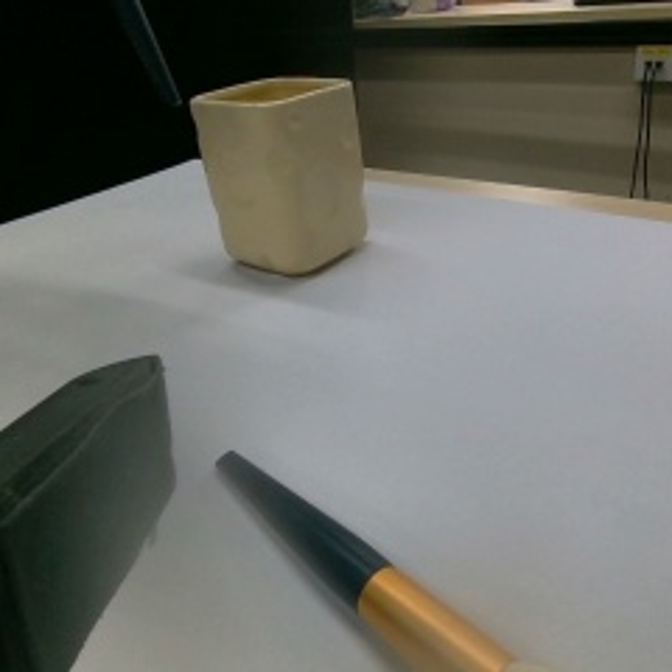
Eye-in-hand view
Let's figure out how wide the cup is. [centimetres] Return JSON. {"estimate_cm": 9.7}
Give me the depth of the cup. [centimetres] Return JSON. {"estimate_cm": 35.2}
